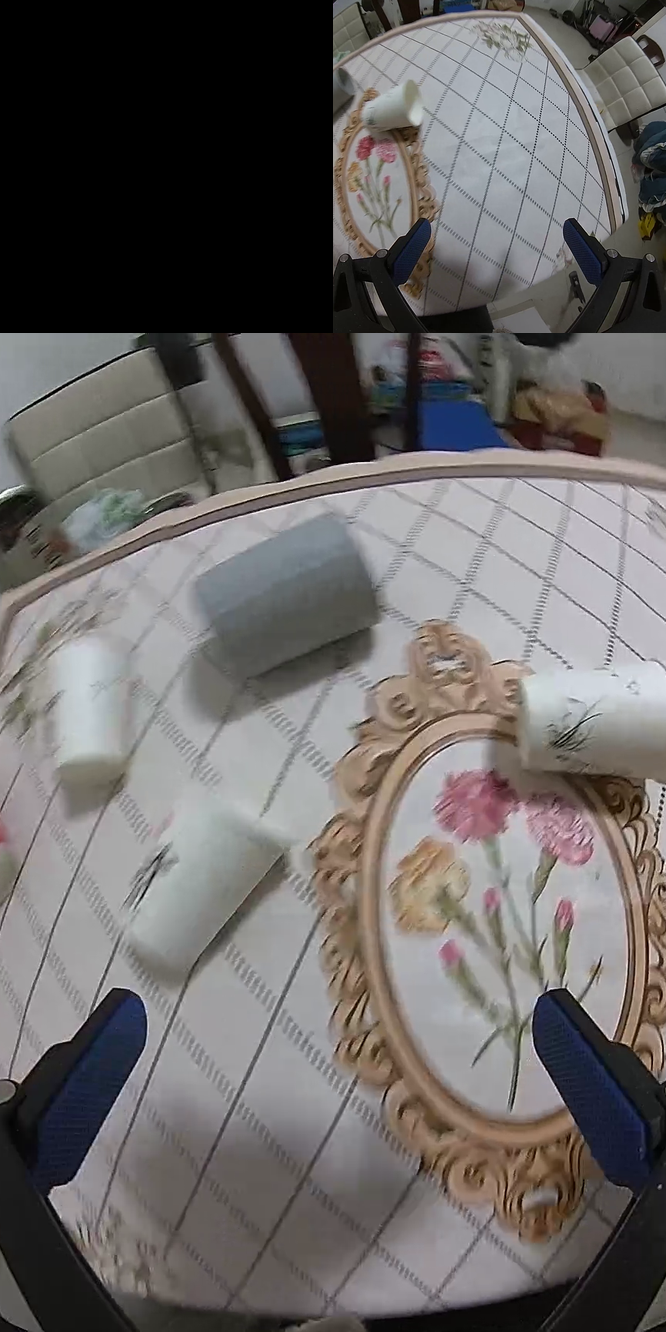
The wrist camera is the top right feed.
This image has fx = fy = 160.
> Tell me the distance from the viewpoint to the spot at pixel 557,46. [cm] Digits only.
31.8
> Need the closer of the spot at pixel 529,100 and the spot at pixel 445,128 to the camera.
spot at pixel 445,128
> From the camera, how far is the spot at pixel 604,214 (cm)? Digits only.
26.4
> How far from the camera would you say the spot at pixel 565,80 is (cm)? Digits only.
30.0
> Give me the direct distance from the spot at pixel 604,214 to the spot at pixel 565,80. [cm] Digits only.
30.6
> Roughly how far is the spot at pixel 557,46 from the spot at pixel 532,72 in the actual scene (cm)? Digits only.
16.3
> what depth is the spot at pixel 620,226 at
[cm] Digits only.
26.9
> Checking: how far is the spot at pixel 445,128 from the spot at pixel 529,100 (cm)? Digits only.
15.8
